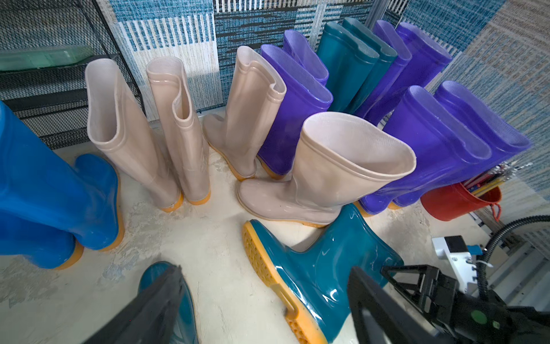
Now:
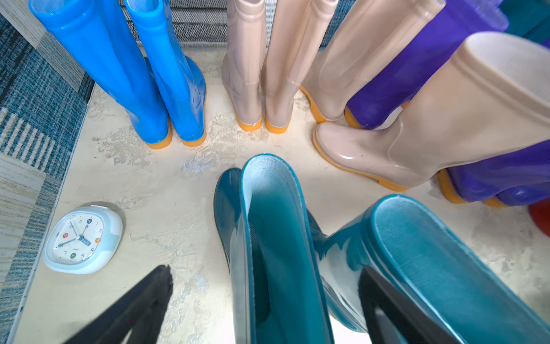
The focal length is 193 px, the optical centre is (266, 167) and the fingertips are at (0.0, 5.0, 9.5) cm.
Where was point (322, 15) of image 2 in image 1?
[183, 128]
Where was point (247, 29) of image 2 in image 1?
[113, 155]
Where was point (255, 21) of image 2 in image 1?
[117, 150]
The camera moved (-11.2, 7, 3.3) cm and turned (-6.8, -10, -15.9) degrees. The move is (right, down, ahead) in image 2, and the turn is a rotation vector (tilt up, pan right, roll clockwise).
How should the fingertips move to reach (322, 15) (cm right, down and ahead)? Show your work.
Same point in image 1: (183, 128)
Lens distortion: small
With the camera's turn undone = (183, 128) rotated by (6.8, 10, 15.9) degrees = (234, 90)
Shift in x = 234 − 322 = -88 px
Pixels from centre = 234 − 266 = -32 px
Depth = (focal length × move right − pixels from centre × move ahead) / shift = (193 × (-11.2) − (-32) × 3.3) / (-88) = (-2161.6 − (-105.6)) / (-88) = -2056 / (-88) = 23.4 cm
Right of the camera ≈ 6.9 cm
Down from the camera ≈ -17.4 cm
Offset = (right, down, depth) − fingertips = (6.9, -17.4, 23.4) − (0.0, 5.0, 9.5) = (6.9, -22.4, 13.9) cm
Is that point where the fingertips would close? no
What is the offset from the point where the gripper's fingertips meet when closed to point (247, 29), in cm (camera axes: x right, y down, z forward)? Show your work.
Same point in image 1: (113, 155)
Lens distortion: small
With the camera's turn undone = (113, 155) rotated by (6.8, 10, 15.9) degrees = (169, 101)
Shift in x = 169 − 247 = -78 px
Pixels from centre = 169 − 266 = -97 px
Depth = (focal length × move right − pixels from centre × move ahead) / shift = (193 × (-11.2) − (-97) × 3.3) / (-78) = (-2161.6 − (-320.1)) / (-78) = -1841.5 / (-78) = 23.6 cm
Right of the camera ≈ -2.3 cm
Down from the camera ≈ -15.8 cm
Offset = (right, down, depth) − fingertips = (-2.3, -15.8, 23.6) − (0.0, 5.0, 9.5) = (-2.3, -20.8, 14.1) cm
Is that point where the fingertips would close? no
